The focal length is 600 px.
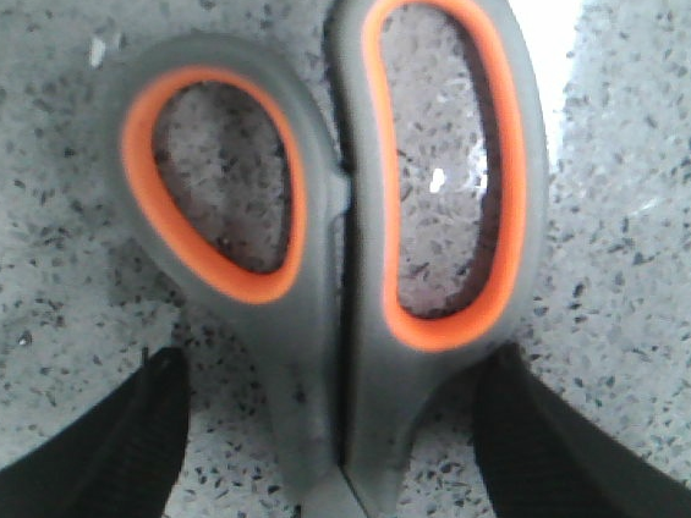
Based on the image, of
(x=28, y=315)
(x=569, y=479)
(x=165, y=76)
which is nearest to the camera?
(x=569, y=479)

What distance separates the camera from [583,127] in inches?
4.47

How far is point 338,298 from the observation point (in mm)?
119

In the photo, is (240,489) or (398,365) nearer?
(398,365)

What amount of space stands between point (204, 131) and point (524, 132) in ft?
0.196

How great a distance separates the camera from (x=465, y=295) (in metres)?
0.124

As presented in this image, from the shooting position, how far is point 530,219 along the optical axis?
0.110m

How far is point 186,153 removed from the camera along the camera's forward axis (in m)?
0.117

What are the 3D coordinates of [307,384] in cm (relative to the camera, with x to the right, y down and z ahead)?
(-0.7, 2.4, 11.9)

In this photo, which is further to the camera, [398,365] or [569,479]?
[398,365]

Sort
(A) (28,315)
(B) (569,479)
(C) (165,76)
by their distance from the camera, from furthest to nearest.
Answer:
(A) (28,315)
(C) (165,76)
(B) (569,479)

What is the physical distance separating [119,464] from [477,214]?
7.7 centimetres

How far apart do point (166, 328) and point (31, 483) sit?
0.058 metres

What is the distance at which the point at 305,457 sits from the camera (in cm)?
12.6

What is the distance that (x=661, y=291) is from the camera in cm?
12.3

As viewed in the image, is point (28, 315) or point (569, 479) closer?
point (569, 479)

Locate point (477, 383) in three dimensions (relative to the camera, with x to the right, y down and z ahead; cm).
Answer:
(2.8, 2.6, 12.8)

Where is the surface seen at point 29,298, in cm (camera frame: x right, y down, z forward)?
(-6.5, 0.8, 12.6)

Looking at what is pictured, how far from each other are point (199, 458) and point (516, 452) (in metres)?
0.072

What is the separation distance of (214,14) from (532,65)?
0.058 metres

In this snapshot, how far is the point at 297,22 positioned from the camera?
10.9 cm

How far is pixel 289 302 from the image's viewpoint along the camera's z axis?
0.114m

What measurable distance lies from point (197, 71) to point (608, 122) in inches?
2.99
